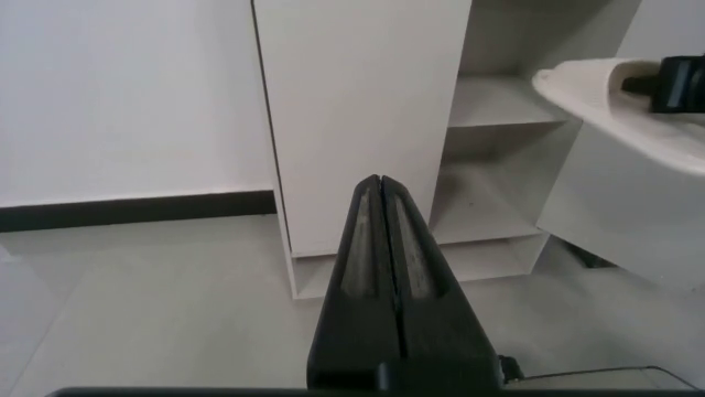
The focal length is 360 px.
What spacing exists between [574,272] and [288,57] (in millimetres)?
637

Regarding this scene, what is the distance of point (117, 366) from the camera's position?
51.8cm

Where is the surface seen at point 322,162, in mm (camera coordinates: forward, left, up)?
(457, 38, 52)

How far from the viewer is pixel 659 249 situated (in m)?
0.504

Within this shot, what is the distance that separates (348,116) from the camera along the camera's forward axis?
1.406 feet

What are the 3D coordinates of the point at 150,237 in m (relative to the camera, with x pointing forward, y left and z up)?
(0.717, 0.404, -0.068)

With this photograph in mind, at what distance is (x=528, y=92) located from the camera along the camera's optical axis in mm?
576

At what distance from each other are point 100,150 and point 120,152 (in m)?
0.034

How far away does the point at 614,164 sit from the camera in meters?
0.486

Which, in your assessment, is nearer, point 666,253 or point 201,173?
point 666,253

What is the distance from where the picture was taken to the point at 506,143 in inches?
27.11

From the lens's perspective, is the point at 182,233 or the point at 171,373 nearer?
the point at 171,373

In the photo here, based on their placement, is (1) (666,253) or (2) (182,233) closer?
(1) (666,253)

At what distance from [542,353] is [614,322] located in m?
0.153

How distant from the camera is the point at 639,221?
0.500 metres

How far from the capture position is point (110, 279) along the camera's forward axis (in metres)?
0.632

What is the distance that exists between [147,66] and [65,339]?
445mm

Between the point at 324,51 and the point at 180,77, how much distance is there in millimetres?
341

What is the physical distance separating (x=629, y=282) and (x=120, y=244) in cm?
97.0

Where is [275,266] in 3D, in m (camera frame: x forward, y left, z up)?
(0.667, 0.141, -0.116)

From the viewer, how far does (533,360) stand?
540 mm
